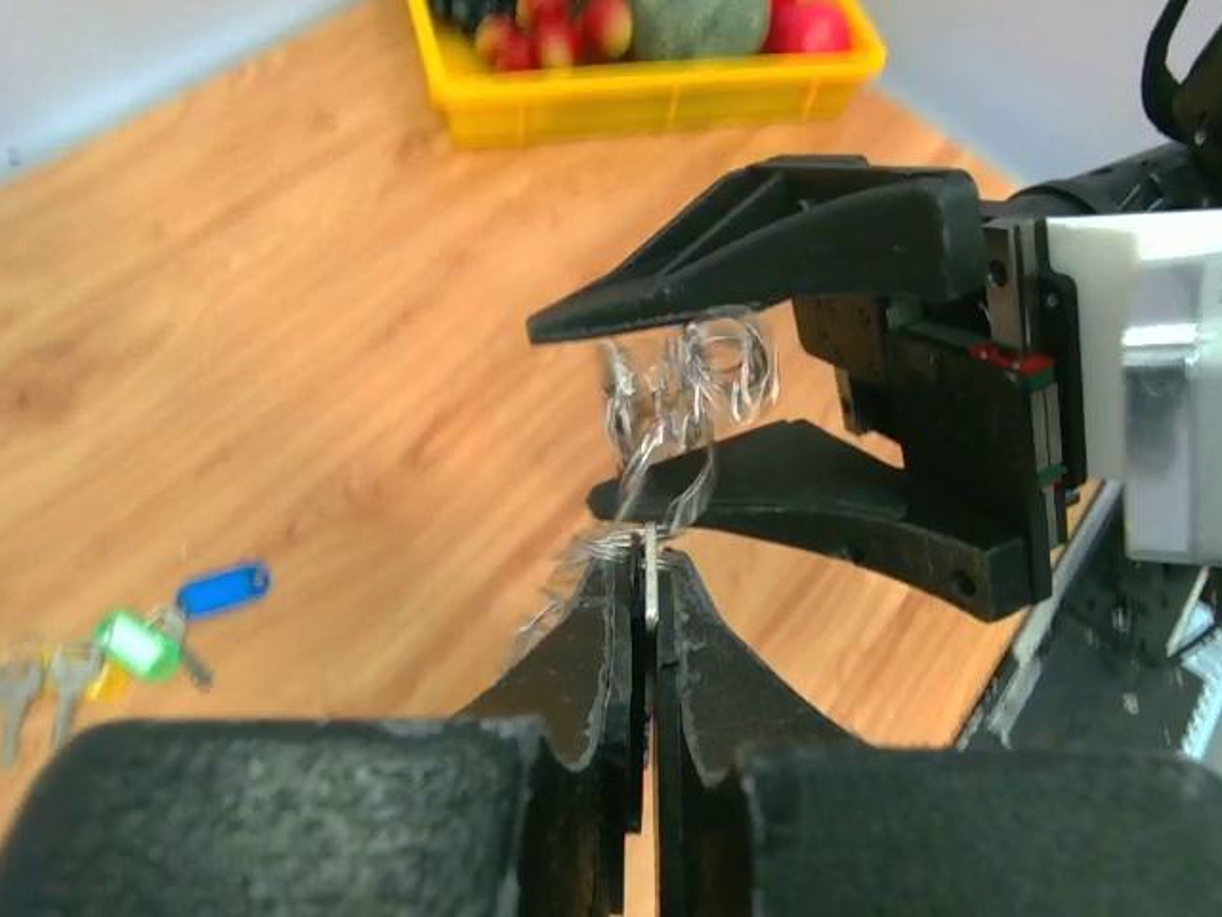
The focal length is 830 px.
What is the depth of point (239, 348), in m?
0.524
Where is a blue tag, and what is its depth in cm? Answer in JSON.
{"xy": [230, 587], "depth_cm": 45.3}
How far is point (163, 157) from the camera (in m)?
0.580
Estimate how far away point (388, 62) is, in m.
0.661
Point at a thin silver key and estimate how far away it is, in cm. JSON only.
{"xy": [16, 679], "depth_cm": 41.6}
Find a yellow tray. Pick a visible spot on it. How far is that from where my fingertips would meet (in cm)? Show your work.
Where the fingertips would meet: pixel (644, 563), depth: about 14.9 cm
Yellow tray: pixel (600, 100), depth: about 62.5 cm
Forward = object depth - fingertip depth = 62.5 - 14.9 = 47.6 cm
Right of the fingertips: about -3.8 cm
Down from the fingertips: about -29.5 cm
Distance = sqrt(forward^2 + right^2 + down^2) = sqrt(47.6^2 + (-3.8)^2 + (-29.5)^2) = 56.1 cm
